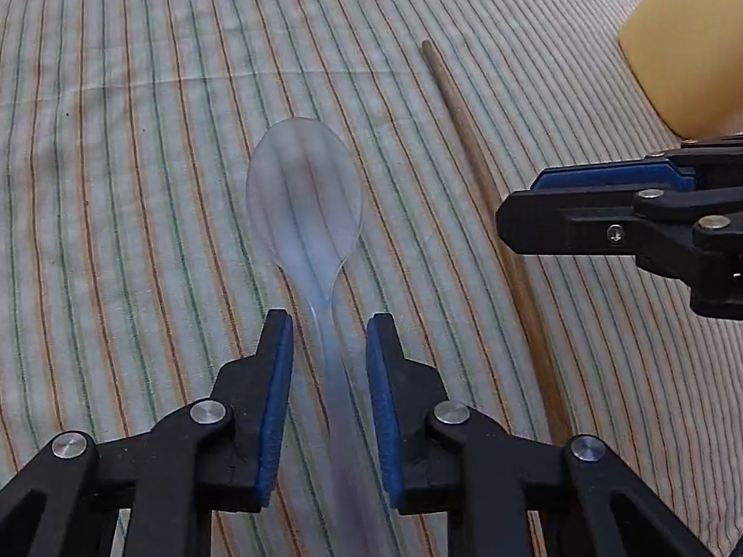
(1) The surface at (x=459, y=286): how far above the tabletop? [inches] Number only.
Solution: 0.0
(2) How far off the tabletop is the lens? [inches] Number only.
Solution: 5.1
